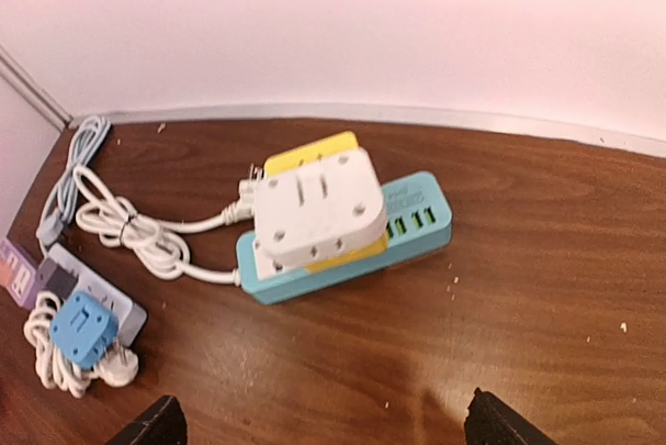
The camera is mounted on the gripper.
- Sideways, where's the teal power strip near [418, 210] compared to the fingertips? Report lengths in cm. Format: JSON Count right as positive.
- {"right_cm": 6.6}
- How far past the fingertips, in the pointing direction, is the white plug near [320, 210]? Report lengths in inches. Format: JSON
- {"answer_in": 4.1}
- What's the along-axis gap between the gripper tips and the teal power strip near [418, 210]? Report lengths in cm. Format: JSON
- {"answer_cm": 17.4}
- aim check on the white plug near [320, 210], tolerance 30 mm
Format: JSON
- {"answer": true}
